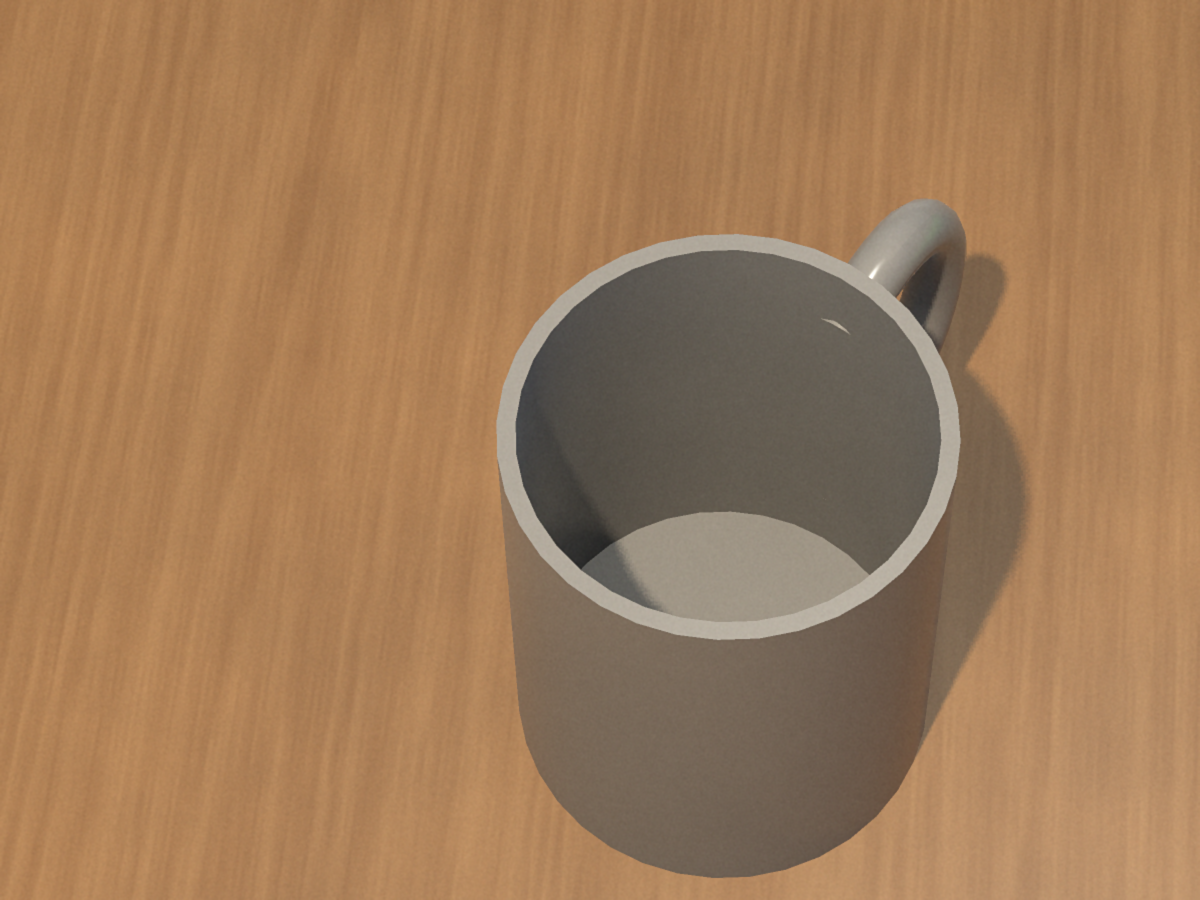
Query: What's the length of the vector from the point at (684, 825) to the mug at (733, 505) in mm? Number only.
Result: 71
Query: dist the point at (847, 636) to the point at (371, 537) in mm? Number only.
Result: 133
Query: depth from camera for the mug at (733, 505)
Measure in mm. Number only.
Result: 710
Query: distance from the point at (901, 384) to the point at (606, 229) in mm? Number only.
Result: 122
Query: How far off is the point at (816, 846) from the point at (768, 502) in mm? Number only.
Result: 66
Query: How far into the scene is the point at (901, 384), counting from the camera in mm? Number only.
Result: 639
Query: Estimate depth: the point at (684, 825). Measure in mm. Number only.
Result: 664
